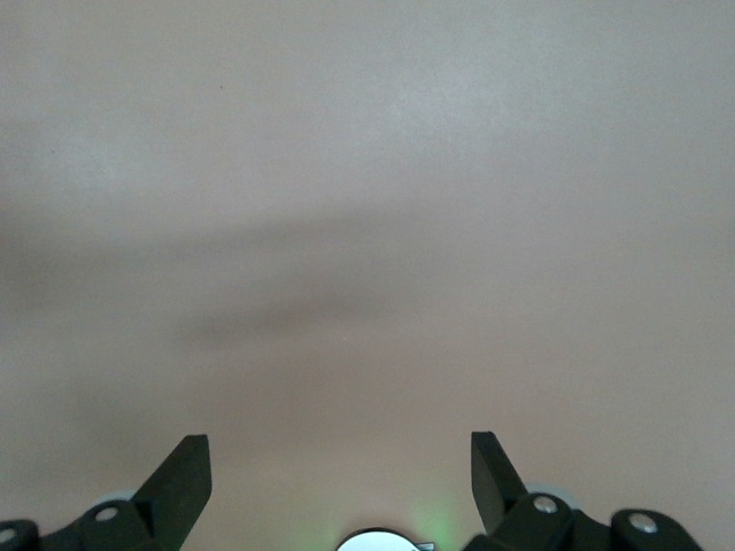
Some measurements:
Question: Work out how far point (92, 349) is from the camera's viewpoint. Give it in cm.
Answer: 62.1

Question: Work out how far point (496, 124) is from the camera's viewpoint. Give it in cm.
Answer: 53.4

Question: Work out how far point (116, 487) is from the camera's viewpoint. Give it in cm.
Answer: 68.7

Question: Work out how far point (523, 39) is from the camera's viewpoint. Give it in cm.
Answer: 50.8

